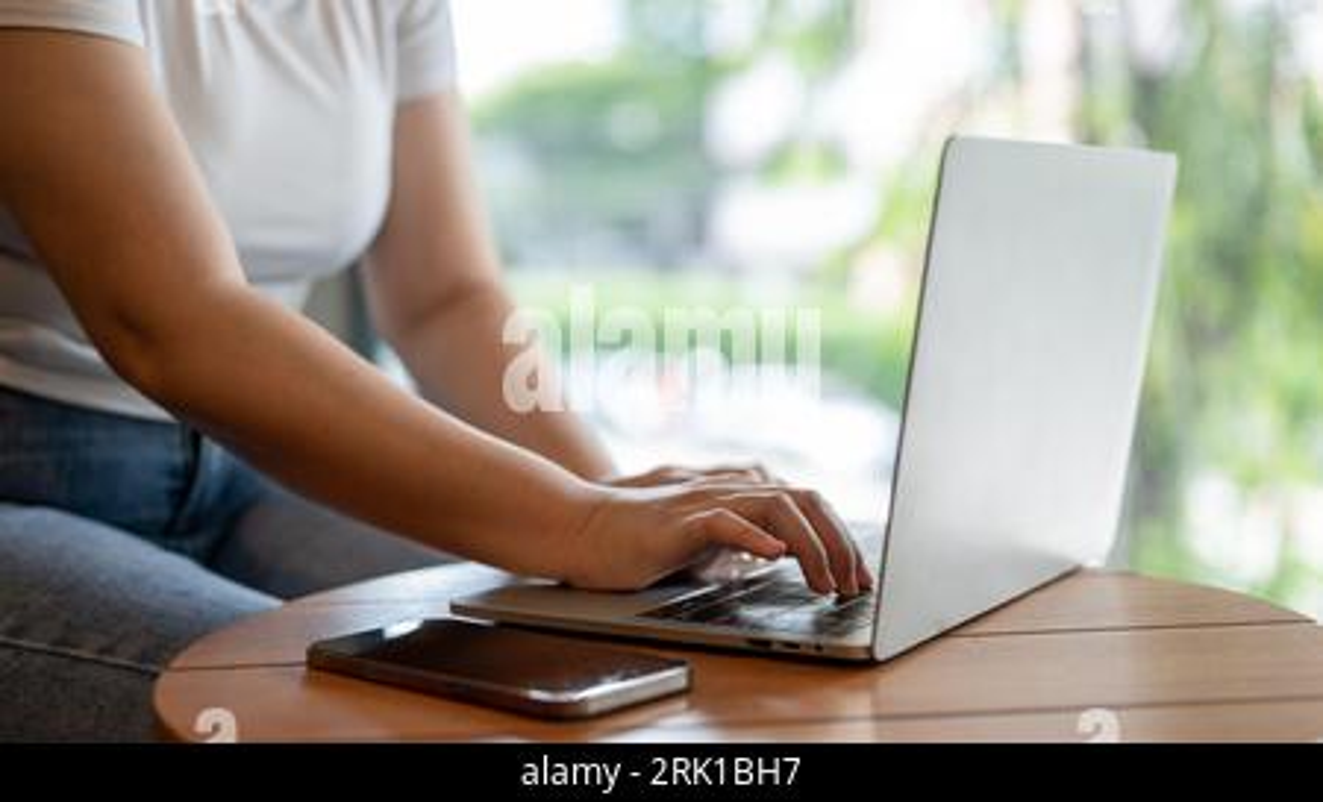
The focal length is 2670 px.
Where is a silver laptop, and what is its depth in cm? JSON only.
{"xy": [965, 421], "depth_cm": 105.2}
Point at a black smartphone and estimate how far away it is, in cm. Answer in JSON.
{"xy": [504, 668], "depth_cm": 103.4}
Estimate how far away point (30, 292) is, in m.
1.386
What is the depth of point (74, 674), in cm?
116.7
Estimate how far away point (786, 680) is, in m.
1.050
